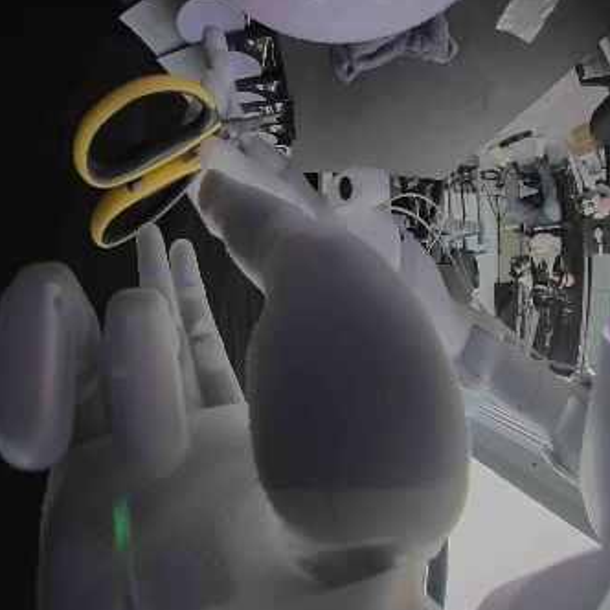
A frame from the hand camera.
(1) depth of the spot at pixel (361,153)
A. 255mm
B. 546mm
Solution: B.
(2) Could you estimate how far the spot at pixel (449,153) is from the camera?
A. 167mm
B. 289mm
C. 501mm
Solution: C.
(3) What's the straight distance from the spot at pixel (362,127) over to the spot at pixel (377,96)?
A. 29mm
B. 51mm
C. 17mm
D. 90mm
Solution: D.
(4) Relative to the spot at pixel (383,48), how far back does the spot at pixel (362,127) sit?
A. 213mm
B. 123mm
Solution: A.
(5) Where along the depth axis is the spot at pixel (441,138), counting from the camera?
A. 453mm
B. 842mm
Solution: A.
(6) distance the spot at pixel (449,153) and the spot at pixel (361,153)
A. 215mm
B. 104mm
C. 444mm
D. 916mm
Solution: A.
(7) whats closer to the camera the spot at pixel (377,96) or the spot at pixel (432,151)
A. the spot at pixel (377,96)
B. the spot at pixel (432,151)
Solution: A.
